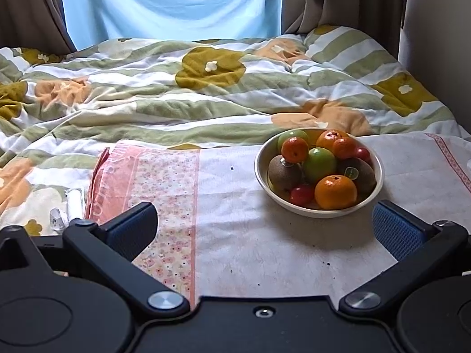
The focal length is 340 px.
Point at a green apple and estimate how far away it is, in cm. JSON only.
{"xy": [320, 164], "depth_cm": 49.0}
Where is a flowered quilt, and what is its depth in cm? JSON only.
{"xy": [31, 135], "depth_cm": 92.0}
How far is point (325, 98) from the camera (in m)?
1.07
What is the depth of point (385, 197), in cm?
49.5
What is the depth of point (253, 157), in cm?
58.1
